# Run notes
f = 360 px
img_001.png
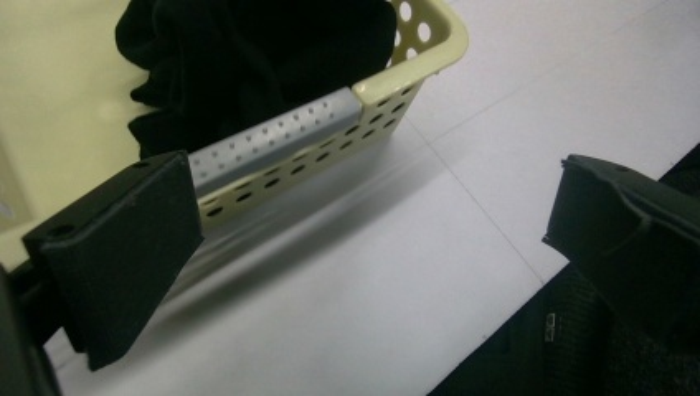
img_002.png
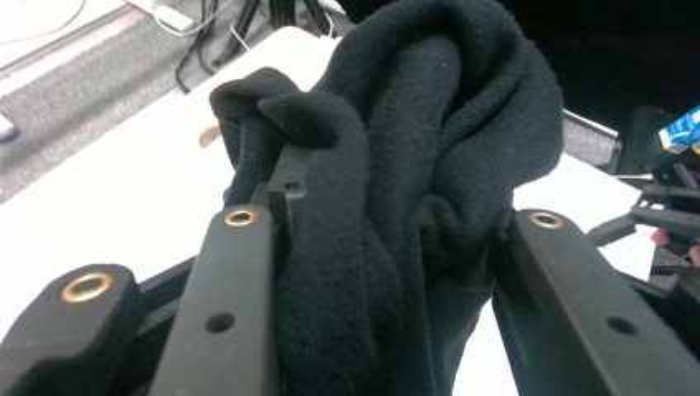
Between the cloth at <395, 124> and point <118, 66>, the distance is 185.1 cm.
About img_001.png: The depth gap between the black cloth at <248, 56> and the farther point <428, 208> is 7.3 cm.
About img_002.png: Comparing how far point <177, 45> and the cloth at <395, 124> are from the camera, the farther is point <177, 45>.
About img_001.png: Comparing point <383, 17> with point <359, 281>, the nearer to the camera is point <383, 17>.
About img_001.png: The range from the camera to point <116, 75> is 21.1 cm.
